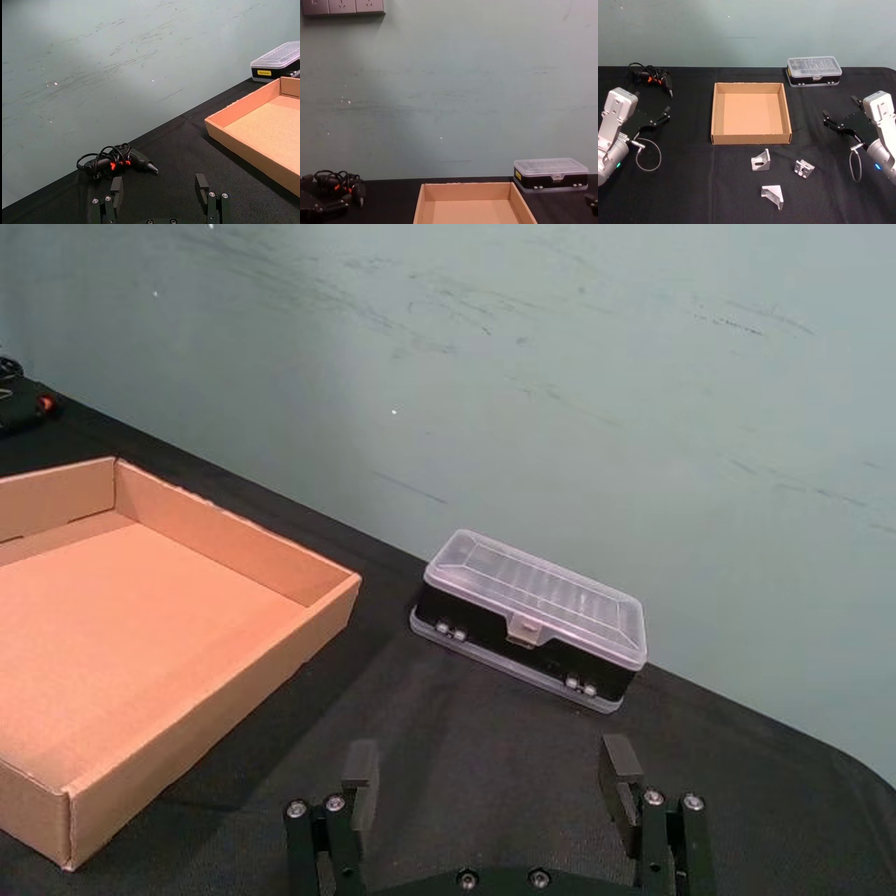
### How far off is the point at column 103, row 535 from whoever took this picture? I need it in cm. Reply in plain English.
It's roughly 36.7 cm from the lens.

### How much is the distance from the point at column 541, row 600 to the point at column 177, row 509? I need it in cm. Reply in plain English.
Roughly 25.8 cm.

### Judging by depth only, is the point at column 644, row 837 nearer to the viewer than the point at column 541, row 600?
Yes

### The point at column 832, row 353 — depth? I need it in cm. Reply in plain English.
It's 54.9 cm away.

